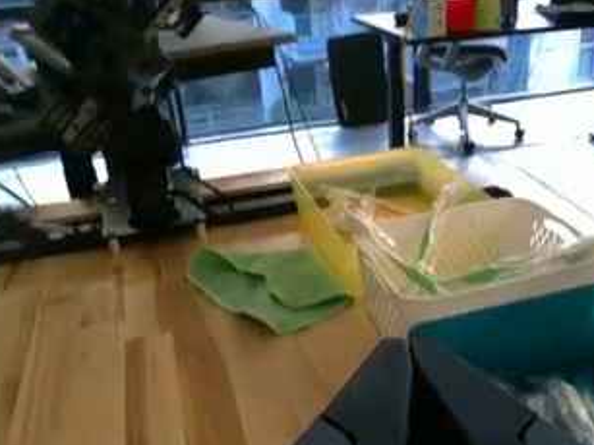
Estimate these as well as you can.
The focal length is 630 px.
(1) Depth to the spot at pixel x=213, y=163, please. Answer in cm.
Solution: Close to 352.4 cm.
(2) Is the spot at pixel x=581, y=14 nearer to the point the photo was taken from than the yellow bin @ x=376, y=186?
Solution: no
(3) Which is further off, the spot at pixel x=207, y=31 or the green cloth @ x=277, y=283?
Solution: The farther one is the spot at pixel x=207, y=31.
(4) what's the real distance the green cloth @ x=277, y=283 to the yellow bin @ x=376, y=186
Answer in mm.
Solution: It comes to 264 mm.
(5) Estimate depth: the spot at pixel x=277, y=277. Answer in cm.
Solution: Estimated at 67.2 cm.
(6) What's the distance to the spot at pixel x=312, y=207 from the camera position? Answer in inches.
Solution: Its depth is about 28.5 in.
